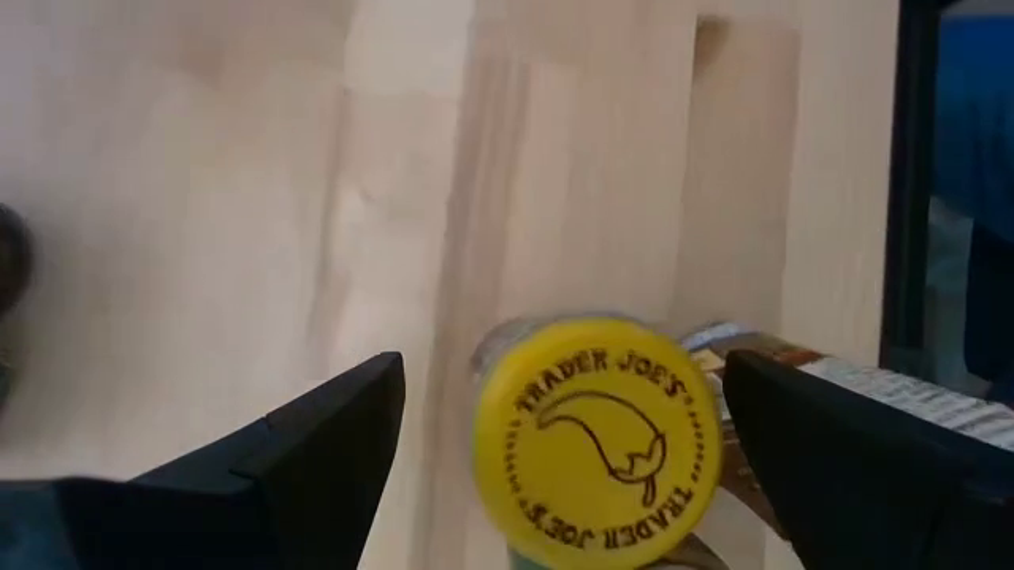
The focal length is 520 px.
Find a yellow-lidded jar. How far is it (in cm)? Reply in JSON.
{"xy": [598, 444], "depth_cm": 9.4}
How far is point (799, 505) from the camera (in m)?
0.083
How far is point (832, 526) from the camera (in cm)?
7.5
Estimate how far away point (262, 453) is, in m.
0.063
